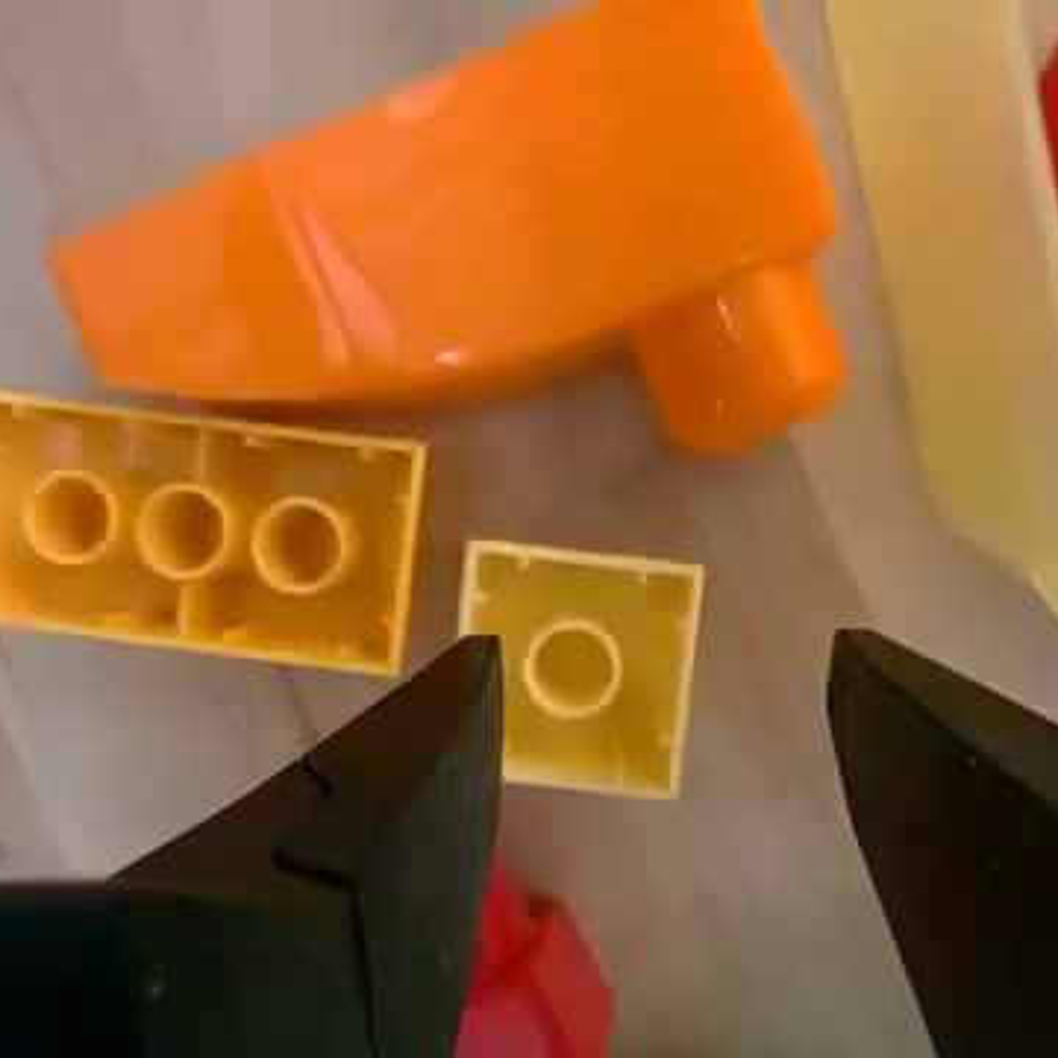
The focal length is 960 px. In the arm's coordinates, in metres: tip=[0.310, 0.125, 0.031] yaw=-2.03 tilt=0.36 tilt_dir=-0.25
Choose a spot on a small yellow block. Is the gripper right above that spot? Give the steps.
Small yellow block: at (577, 668)
Spot straight below the gripper: (685, 656)
Gap right in the image ≈ -0.016 m
Gap up in the image ≈ -0.002 m
Image right, in the arm's axes = (cos(yaw), sin(yaw)) = (cos(-2.03), sin(-2.03)) = (-0.443, -0.896)
Image up, in the arm's axes = (-sin(yaw), cos(yaw)) = (0.896, -0.443)
Move = gap right · image right + gap up · image up = -0.016 · (-0.443, -0.896) + (-0.002) · (0.896, -0.443) = (0.005, 0.015) m
Goal = tip + move = (0.310, 0.125) + (0.005, 0.015) = (0.315, 0.140) m
Distance to move = √(0.005² + 0.015²) = 0.016 m
Lined up (within 0.02 m)? 0.016 < 0.02, so yes
